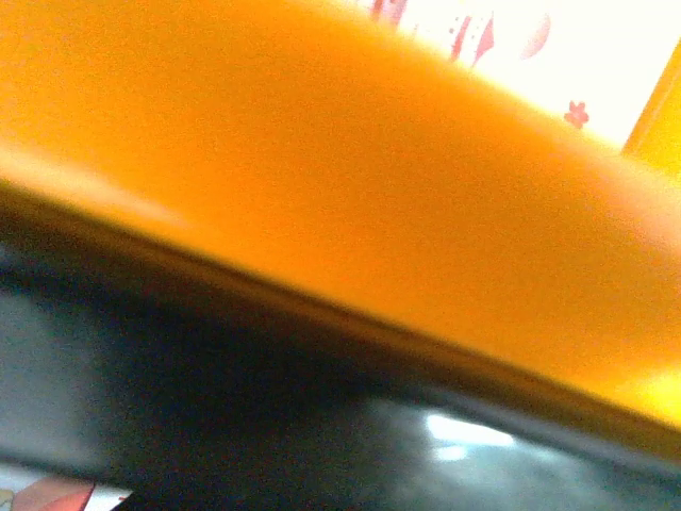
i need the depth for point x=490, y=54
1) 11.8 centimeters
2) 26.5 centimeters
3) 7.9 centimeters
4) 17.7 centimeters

3

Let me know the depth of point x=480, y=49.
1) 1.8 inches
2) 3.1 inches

2

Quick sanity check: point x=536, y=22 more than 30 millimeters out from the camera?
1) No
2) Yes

2

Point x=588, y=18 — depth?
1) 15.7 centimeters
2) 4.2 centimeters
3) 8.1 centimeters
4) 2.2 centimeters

3

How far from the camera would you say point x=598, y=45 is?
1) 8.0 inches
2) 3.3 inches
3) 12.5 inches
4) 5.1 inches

2

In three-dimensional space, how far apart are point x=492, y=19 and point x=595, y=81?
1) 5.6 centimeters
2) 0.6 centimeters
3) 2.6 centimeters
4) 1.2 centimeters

3

